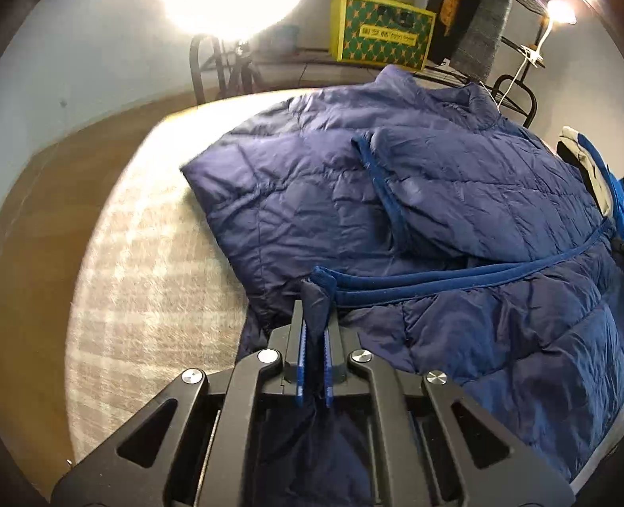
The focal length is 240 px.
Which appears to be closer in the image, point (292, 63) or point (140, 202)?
point (140, 202)

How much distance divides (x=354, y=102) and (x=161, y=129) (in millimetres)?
292

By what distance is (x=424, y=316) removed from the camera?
0.415 ft

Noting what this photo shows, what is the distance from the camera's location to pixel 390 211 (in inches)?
6.23

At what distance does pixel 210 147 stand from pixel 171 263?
0.387 feet

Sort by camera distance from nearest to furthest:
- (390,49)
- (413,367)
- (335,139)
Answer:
1. (413,367)
2. (335,139)
3. (390,49)

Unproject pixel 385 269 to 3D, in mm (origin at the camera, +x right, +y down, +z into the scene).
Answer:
(46, 10, 149)

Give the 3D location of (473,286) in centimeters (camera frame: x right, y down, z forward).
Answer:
(10.6, 2.2, 13.5)

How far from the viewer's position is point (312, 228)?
0.516 ft

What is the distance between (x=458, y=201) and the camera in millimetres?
167

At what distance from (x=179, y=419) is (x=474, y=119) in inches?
17.16

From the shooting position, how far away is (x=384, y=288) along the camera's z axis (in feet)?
0.446

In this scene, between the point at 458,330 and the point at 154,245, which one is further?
the point at 154,245

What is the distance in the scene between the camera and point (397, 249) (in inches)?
6.09

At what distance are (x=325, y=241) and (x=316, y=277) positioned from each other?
39mm

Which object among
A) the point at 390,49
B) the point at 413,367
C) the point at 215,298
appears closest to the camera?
the point at 413,367

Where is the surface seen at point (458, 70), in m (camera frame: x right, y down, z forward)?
(0.535, -0.663, 0.579)

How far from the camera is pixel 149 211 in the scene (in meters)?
0.201

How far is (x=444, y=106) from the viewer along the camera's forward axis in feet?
0.913

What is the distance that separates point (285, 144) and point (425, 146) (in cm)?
13.2

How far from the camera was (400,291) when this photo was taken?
0.134 metres

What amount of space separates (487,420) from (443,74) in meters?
1.184

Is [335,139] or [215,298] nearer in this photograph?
[215,298]
